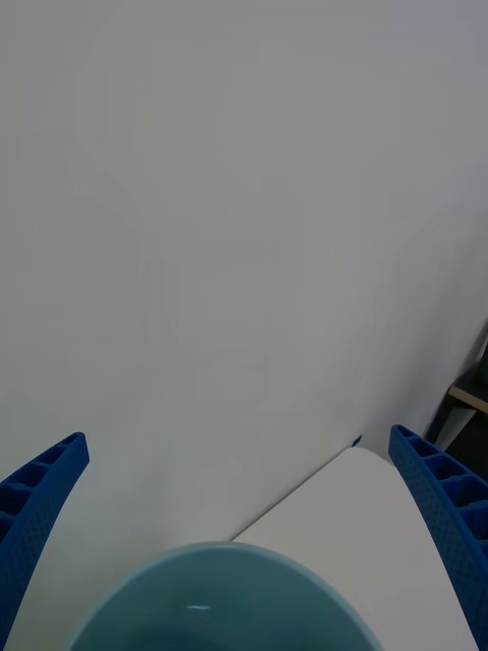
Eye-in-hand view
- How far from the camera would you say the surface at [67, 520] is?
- 0.281 m.
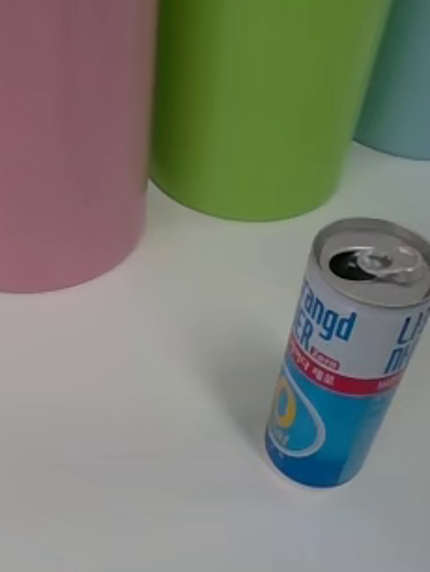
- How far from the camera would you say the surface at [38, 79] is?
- 0.346 m.
